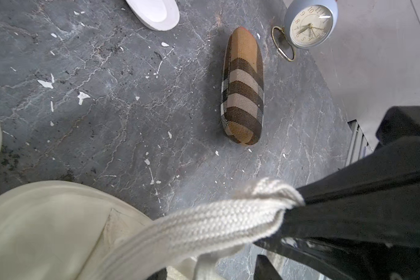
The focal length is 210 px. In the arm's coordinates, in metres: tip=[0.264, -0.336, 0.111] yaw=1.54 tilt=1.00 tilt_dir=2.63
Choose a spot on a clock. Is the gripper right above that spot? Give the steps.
Clock: pixel (311, 21)
Where the gripper would land: (143, 258)
Gap right in the image ≈ 0.231 m
Gap up in the image ≈ 0.347 m
Image right, in the arm's axes = (cos(yaw), sin(yaw)) = (cos(1.54), sin(1.54)) = (0.031, 1.000)
Image up, in the arm's axes = (-sin(yaw), cos(yaw)) = (-1.000, 0.031)
Move = gap right × image right + gap up × image up = 0.231 × (0.031, 1.000) + 0.347 × (-1.000, 0.031) = (-0.340, 0.242) m
Target = tip + move = (0.264, -0.336) + (-0.340, 0.242) = (-0.076, -0.094) m
Distance to move = √((-0.340)² + 0.242²) = 0.417 m
Lined up (within 0.02 m)? 0.417 ≥ 0.02, so no
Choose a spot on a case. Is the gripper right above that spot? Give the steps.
Case: pixel (242, 84)
Where the gripper would land: (143, 258)
Gap right in the image ≈ 0.084 m
Gap up in the image ≈ 0.173 m
Image right, in the arm's axes = (cos(yaw), sin(yaw)) = (cos(1.54), sin(1.54)) = (0.031, 1.000)
Image up, in the arm's axes = (-sin(yaw), cos(yaw)) = (-1.000, 0.031)
Move = gap right × image right + gap up × image up = 0.084 × (0.031, 1.000) + 0.173 × (-1.000, 0.031) = (-0.170, 0.089) m
Target = tip + move = (0.264, -0.336) + (-0.170, 0.089) = (0.094, -0.247) m
Distance to move = √((-0.170)² + 0.089²) = 0.192 m
Lined up (within 0.02 m)? 0.192 ≥ 0.02, so no
